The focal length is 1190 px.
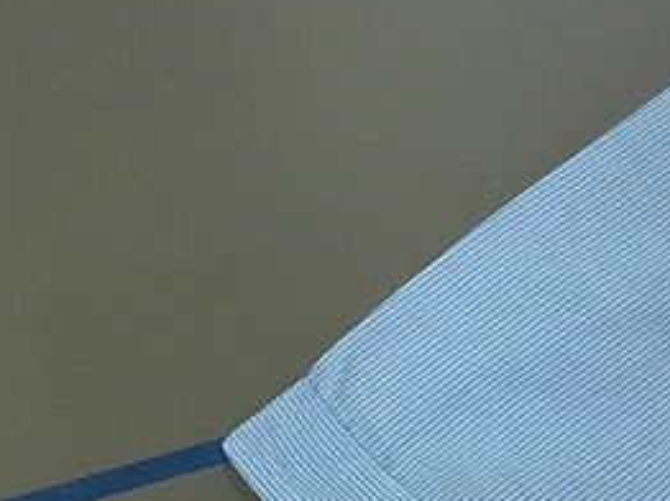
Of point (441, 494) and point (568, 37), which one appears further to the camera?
point (568, 37)

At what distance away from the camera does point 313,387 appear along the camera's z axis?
0.472 meters

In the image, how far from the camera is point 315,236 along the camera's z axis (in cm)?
49.3

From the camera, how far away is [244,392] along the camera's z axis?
47.0cm

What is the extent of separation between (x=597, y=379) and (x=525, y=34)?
0.504 feet

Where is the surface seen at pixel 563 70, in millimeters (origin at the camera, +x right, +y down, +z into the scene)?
(98, -77, 528)

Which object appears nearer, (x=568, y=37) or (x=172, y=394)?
(x=172, y=394)

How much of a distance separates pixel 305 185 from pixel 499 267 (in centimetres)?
8.7

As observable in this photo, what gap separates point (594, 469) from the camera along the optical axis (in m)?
0.475

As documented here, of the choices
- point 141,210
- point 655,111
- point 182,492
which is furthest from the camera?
point 655,111

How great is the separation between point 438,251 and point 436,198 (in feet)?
0.076

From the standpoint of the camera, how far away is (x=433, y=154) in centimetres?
51.0

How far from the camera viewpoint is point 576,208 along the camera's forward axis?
20.06 inches

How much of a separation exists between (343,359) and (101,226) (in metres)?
0.113

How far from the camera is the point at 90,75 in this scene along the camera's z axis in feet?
1.644

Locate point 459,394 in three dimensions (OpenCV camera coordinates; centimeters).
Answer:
(4.9, 5.8, 47.8)

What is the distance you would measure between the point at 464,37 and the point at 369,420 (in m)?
0.174

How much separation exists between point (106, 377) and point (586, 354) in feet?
0.637

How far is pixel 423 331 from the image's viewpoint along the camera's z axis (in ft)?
1.591

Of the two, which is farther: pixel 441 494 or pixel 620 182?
pixel 620 182

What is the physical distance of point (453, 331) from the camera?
0.487 meters

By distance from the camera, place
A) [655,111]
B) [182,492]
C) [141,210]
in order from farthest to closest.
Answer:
[655,111] → [141,210] → [182,492]

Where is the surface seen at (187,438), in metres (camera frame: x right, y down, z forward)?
(-0.058, 0.074, 0.462)
